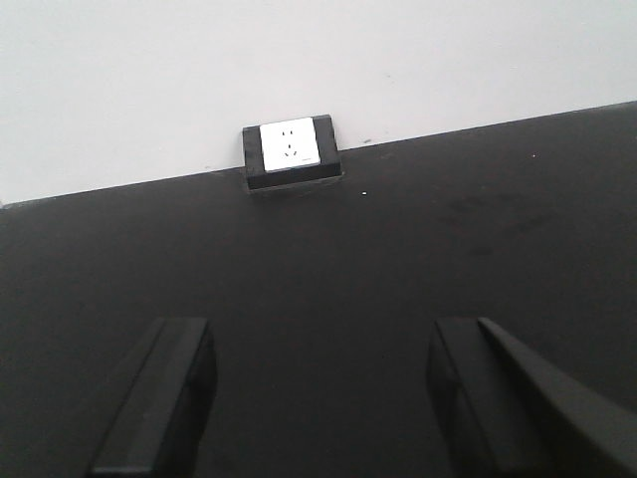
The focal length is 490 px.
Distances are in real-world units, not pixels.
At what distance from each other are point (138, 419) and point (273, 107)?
73.4cm

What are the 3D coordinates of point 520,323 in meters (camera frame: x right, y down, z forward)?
(0.193, 0.095, 0.476)

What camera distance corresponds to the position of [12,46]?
69.2 cm

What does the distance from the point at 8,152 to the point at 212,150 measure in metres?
0.313

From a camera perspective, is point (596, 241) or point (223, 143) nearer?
point (596, 241)

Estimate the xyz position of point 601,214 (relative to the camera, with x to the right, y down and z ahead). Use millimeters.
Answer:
(339, -11, 596)

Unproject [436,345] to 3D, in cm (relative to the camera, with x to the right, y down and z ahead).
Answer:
(2.6, 2.7, 10.9)

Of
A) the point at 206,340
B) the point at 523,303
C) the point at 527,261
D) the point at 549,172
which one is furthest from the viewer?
the point at 549,172

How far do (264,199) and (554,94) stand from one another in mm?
510

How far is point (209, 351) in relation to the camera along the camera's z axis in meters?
0.112

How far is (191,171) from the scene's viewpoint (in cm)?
82.8

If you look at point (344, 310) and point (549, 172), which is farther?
point (549, 172)

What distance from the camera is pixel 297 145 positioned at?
760 millimetres

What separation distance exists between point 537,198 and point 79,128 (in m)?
0.677

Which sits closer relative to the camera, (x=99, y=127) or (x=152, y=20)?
(x=152, y=20)

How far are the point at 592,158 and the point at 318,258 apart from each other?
42.2 cm

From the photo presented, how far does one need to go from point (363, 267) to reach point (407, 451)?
228 mm

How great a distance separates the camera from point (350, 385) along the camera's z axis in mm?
441

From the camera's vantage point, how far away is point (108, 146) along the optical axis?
0.789m

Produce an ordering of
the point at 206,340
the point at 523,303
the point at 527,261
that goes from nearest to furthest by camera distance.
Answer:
the point at 206,340 < the point at 523,303 < the point at 527,261

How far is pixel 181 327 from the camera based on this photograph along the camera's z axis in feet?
0.361

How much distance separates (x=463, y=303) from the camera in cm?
50.6

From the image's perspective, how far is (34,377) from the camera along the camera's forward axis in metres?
0.497
